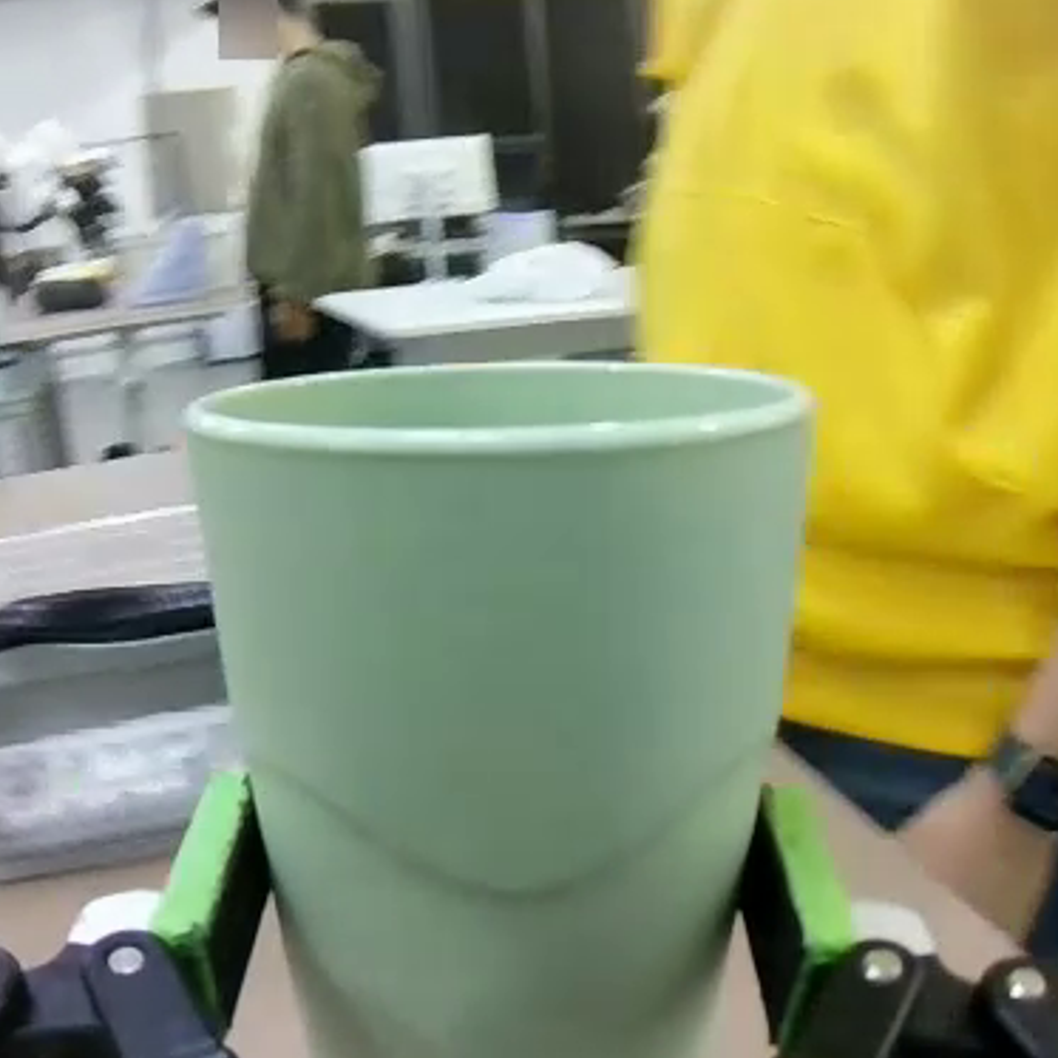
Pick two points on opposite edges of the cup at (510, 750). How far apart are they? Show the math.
True size ≈ 6.1 cm
Opposite edges: (242, 750), (767, 750)
Size in pixels = 767 − 242 = 525 px
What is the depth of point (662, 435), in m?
0.09
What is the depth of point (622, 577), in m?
0.09
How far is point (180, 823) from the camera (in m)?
0.44
